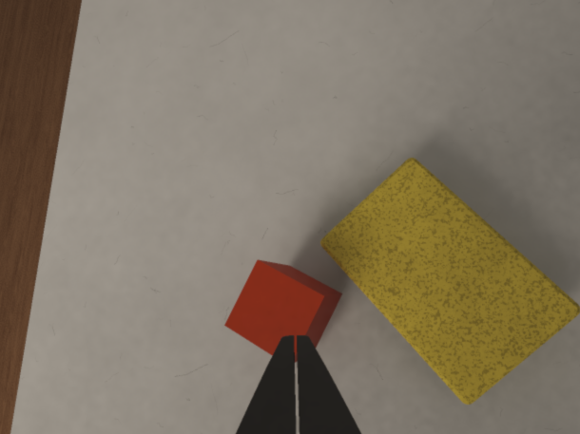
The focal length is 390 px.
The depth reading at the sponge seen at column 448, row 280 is 197mm.
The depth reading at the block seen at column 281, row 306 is 185mm.
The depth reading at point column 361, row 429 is 219mm.
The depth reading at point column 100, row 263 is 288mm.
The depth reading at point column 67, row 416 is 274mm.
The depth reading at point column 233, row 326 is 190mm.
